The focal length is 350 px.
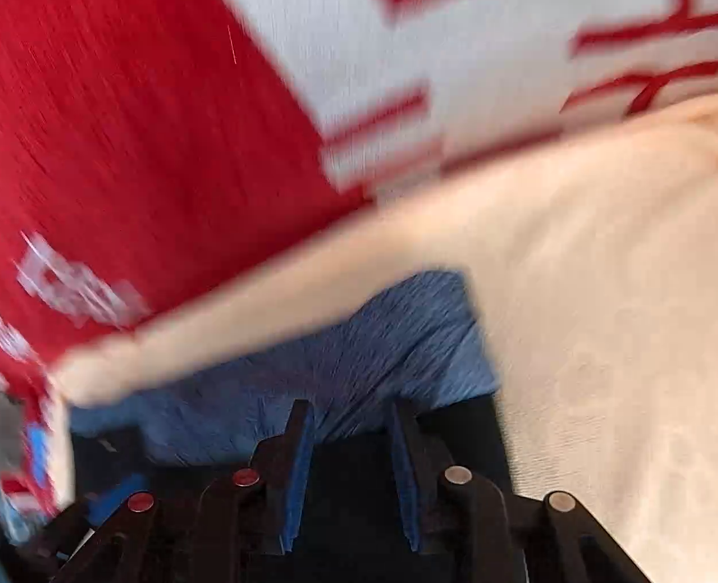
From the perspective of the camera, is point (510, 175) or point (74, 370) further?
point (74, 370)

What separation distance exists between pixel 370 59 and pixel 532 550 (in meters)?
0.148

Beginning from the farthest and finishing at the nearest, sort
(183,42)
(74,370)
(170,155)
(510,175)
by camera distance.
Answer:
(74,370)
(510,175)
(170,155)
(183,42)

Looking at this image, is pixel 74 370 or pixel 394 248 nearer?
pixel 394 248

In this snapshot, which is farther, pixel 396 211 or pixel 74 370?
pixel 74 370

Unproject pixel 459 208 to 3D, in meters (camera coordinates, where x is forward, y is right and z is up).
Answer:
(0.172, 0.051, 0.043)

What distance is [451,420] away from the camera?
0.121 meters

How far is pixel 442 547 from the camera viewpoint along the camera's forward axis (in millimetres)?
63

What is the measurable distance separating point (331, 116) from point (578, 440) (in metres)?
0.165

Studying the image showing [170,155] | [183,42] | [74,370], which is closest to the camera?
[183,42]

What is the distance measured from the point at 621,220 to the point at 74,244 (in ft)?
1.016

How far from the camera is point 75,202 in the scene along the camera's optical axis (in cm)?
14.2

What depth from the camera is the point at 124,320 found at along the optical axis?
299 millimetres

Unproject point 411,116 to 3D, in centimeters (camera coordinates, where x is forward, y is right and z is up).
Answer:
(12.2, 2.0, 6.7)

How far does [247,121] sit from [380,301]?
93 mm

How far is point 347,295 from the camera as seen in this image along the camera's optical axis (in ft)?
0.641

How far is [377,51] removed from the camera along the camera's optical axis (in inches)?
3.77

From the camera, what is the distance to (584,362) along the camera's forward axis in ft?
0.416

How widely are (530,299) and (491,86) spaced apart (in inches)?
3.65

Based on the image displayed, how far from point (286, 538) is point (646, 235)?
0.593ft

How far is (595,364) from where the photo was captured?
124mm

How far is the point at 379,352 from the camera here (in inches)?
5.61

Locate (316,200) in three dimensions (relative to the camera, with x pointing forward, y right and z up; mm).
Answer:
(168, -20, 45)
